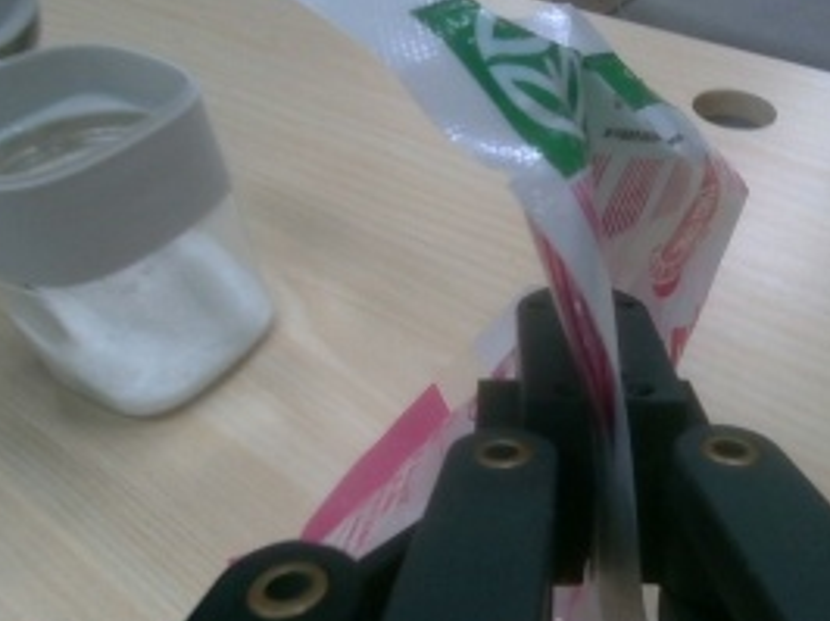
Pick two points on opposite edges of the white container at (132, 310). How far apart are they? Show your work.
Actual size ≈ 12.2 cm
Edge pixels: (4, 63), (221, 372)
Size in the image = √((221 − 4)² + (372 − 63)²) = 378 px
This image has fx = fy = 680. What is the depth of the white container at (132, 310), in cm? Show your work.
Depth = focal length × actual size ÷ size in the image = 680 × 12.2 ÷ 378 = 21.9 cm
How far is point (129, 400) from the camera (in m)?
0.235
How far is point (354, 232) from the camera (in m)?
0.322
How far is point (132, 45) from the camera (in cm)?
47.2
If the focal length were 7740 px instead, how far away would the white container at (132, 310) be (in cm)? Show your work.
Depth = focal length × actual size ÷ size in the image = 7740 × 12.2 ÷ 378 = 249.8 cm
